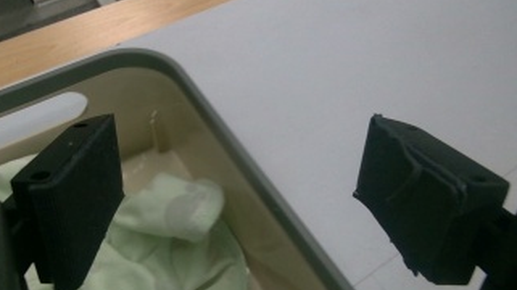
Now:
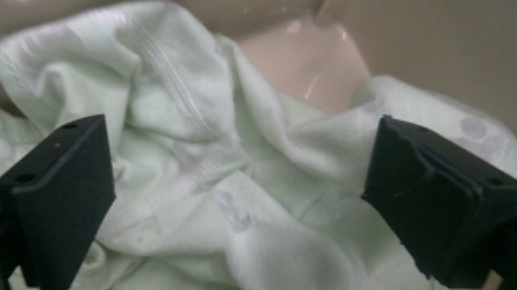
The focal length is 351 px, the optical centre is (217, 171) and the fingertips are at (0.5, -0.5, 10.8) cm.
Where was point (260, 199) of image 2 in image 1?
[106, 250]
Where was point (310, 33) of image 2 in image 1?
[154, 156]
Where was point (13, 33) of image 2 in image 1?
out of view
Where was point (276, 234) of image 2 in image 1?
[114, 269]
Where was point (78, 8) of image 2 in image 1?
[3, 161]
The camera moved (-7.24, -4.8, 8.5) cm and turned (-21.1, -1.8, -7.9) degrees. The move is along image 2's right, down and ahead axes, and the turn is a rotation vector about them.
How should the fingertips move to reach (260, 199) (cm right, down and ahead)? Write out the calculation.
Same point in image 1: (106, 250)
Lens distortion: small
With the camera's turn undone = (106, 250) rotated by (21.1, 1.8, 7.9) degrees = (118, 104)
Parallax in x = 118 - 260 = -142 px
Pixels from centre = 118 - 217 = -99 px
Depth = (focal length * move right - pixels from centre * move ahead) / parallax = (351 * (-7.24) - (-99) * 8.5) / (-142) = (-2541.24 - (-841.5)) / (-142) = -1699.74 / (-142) = 12.0 cm
Right of the camera = (x - centre x) * depth / focal length = (260 - 217) * 12.0 / 351 = 1.5 cm
Down from the camera = (y - centre y) * depth / focal length = (199 - 171) * 12.0 / 351 = 1.0 cm
From the fingertips = (right, down, depth) - fingertips = (1.5, 1.0, 12.0) - (0.5, -0.5, 10.8) = (1.0, 1.5, 1.2) cm
Between the fingers? maybe
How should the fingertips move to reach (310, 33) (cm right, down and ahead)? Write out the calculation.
Same point in image 1: (154, 156)
Lens distortion: small
With the camera's turn undone = (154, 156) rotated by (21.1, 1.8, 7.9) degrees = (172, 10)
Parallax in x = 172 - 310 = -138 px
Pixels from centre = 172 - 217 = -45 px
Depth = (focal length * move right - pixels from centre * move ahead) / parallax = (351 * (-7.24) - (-45) * 8.5) / (-138) = (-2541.24 - (-382.5)) / (-138) = -2158.74 / (-138) = 15.6 cm
Right of the camera = (x - centre x) * depth / focal length = (310 - 217) * 15.6 / 351 = 4.1 cm
Down from the camera = (y - centre y) * depth / focal length = (33 - 171) * 15.6 / 351 = -6.1 cm
From the fingertips = (right, down, depth) - fingertips = (4.1, -6.1, 15.6) - (0.5, -0.5, 10.8) = (3.6, -5.6, 4.8) cm
Between the fingers? no
